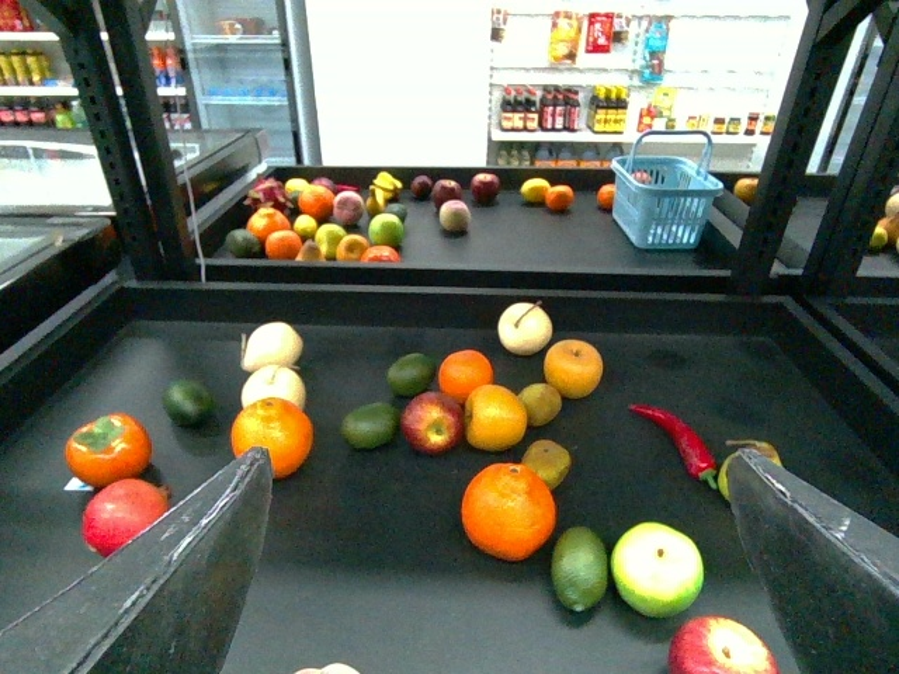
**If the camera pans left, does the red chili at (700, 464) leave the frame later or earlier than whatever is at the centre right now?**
earlier

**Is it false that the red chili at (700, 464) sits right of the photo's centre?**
no

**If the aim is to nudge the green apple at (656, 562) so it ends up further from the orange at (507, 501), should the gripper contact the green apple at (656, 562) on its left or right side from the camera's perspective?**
left

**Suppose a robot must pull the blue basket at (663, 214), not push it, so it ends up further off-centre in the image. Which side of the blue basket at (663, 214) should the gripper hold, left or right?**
right

